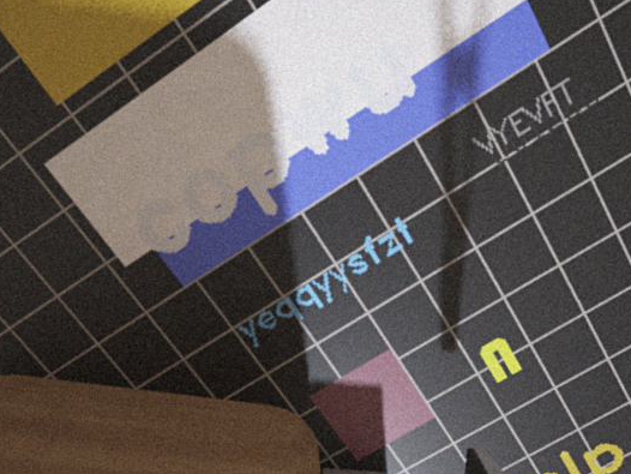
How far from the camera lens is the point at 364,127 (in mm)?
154

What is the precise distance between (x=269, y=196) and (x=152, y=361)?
75mm

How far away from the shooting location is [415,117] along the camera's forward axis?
154 mm

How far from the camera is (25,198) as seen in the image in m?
0.153

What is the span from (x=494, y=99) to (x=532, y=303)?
0.074 meters

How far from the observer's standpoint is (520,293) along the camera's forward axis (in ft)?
0.557

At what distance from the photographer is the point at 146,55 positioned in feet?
0.478

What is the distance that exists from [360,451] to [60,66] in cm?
17.3

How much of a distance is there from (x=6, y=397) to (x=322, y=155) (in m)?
0.135

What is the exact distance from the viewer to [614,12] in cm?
15.1

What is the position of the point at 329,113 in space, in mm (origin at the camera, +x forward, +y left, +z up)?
(152, -4, 40)

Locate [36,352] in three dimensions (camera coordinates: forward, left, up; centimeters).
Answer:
(16.5, 10.2, -4.2)

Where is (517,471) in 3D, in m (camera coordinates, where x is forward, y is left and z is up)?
(0.187, -0.082, -0.095)

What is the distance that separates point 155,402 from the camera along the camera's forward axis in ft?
0.539

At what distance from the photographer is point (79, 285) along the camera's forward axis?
0.526 ft

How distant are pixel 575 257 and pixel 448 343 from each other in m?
0.054

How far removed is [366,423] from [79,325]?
113mm

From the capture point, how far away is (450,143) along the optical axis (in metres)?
0.157
